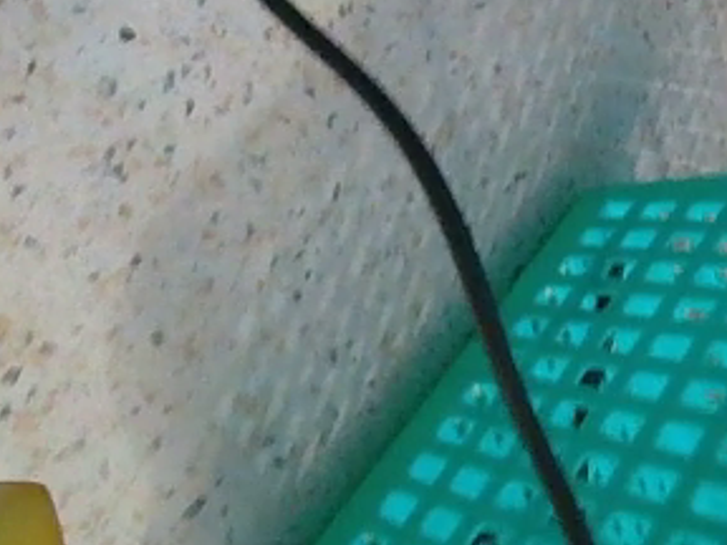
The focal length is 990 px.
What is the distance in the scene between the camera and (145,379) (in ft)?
0.605

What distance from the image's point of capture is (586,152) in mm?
270

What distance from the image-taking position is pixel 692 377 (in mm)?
190

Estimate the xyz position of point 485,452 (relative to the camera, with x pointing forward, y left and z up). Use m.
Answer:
(0.210, -0.026, -0.038)

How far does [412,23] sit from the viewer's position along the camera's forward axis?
0.209 metres

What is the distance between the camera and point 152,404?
7.37 inches

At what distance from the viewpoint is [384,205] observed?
0.217 m

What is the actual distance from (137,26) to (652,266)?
0.126 m

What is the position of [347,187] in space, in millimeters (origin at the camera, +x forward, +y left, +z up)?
(208, 3, 18)

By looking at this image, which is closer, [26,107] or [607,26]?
[26,107]

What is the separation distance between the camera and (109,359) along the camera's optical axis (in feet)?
0.585

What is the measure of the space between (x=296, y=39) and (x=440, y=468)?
0.312ft

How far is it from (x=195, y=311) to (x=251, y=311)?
0.013 meters

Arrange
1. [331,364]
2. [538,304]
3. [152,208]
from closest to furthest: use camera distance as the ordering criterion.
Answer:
1. [152,208]
2. [331,364]
3. [538,304]

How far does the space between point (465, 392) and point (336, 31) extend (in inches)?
3.47

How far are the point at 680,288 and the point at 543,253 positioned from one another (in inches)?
1.88

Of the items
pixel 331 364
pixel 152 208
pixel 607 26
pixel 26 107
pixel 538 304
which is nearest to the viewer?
pixel 26 107

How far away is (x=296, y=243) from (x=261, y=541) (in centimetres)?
6.4

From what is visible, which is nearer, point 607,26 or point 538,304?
point 538,304

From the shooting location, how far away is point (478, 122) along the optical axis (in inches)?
9.18

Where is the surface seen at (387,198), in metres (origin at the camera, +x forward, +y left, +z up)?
(0.217, -0.006, 0.017)

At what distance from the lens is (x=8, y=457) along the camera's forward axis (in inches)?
6.69

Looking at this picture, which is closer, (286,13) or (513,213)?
(286,13)
